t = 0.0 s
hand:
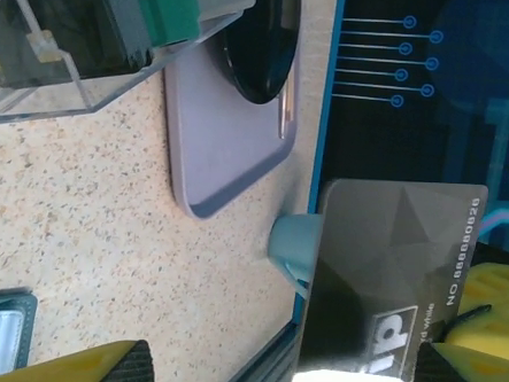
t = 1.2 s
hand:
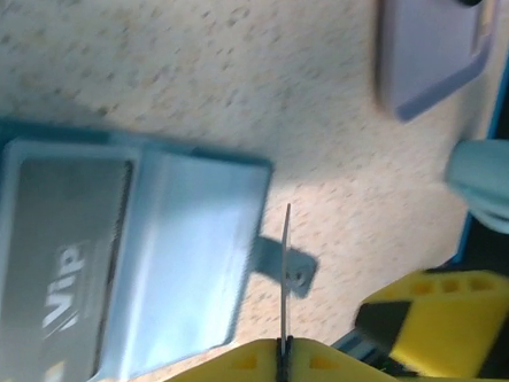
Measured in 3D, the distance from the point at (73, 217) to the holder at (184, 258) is 0.060 meters.
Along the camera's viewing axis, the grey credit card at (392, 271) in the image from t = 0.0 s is 0.096 meters out.
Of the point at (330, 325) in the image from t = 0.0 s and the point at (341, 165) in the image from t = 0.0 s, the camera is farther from the point at (341, 165) in the image from t = 0.0 s.
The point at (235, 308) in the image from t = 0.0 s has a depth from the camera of 0.448 meters.
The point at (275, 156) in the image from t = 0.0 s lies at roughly 0.456 meters from the camera.
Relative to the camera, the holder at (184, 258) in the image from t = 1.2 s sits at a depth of 0.197 meters.
